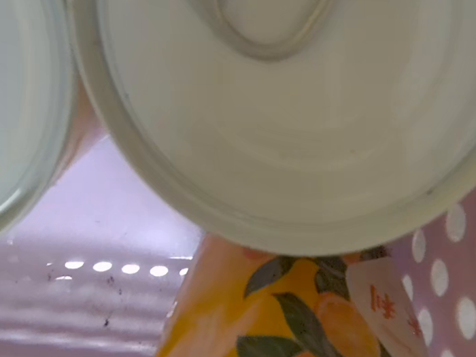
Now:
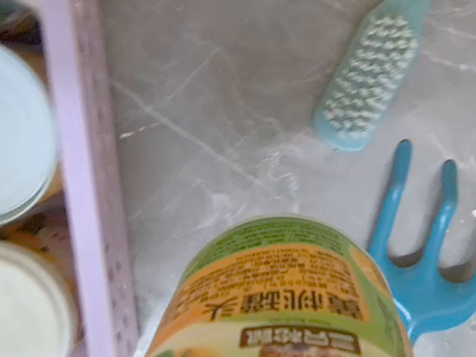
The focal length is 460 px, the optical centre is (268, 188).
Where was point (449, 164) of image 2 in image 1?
out of view
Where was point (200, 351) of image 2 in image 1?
moved
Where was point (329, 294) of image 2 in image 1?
moved
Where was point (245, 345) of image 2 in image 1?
moved
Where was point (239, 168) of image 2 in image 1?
out of view
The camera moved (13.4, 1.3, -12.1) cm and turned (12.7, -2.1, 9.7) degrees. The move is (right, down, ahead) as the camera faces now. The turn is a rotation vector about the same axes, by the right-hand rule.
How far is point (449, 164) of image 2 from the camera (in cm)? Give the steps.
Match in image 1: out of view, so can't triangulate
Depth by eye ~ 26.9 cm
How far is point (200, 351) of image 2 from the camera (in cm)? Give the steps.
Match in image 1: it moved, so can't triangulate
Depth by eye ~ 7.6 cm
